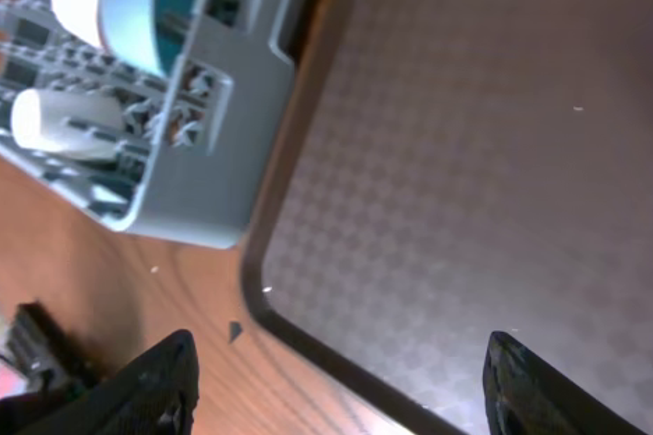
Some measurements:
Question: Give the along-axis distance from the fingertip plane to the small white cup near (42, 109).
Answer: About 34.4 cm.

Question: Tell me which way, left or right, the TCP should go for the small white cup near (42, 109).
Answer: Left.

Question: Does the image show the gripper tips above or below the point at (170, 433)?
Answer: Above.

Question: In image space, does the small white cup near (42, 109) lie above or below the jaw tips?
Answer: Above.

